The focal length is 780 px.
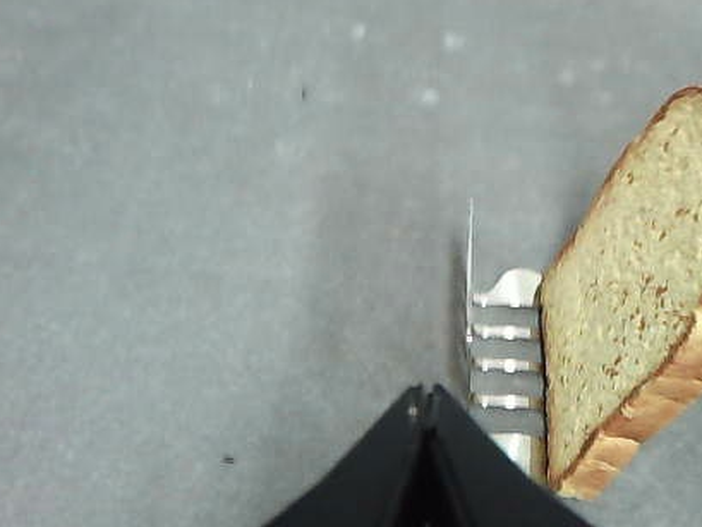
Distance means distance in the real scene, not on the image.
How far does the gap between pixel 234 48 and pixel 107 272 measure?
19.7 centimetres

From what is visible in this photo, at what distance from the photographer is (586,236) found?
32.0 cm

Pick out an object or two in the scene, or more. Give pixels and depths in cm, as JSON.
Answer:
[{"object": "rack", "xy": [500, 356], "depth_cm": 34.3}]

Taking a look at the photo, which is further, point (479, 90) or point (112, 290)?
point (479, 90)

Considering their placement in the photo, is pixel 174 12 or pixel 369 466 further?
pixel 174 12

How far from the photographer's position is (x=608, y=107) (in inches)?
19.32

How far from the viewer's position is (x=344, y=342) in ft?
1.126

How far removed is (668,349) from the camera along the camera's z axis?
0.227 meters

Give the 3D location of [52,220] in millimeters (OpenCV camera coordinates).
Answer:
(-139, -20, 381)

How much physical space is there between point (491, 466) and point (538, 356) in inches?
10.04

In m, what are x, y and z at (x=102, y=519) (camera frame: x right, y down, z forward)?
(-0.086, 0.089, 0.283)

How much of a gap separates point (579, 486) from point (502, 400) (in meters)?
0.052

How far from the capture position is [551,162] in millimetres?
445

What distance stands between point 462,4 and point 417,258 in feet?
0.880

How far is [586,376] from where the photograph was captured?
0.284 metres

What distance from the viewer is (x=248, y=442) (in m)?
0.307

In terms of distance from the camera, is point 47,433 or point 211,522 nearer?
point 211,522

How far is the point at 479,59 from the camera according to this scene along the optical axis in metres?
0.517
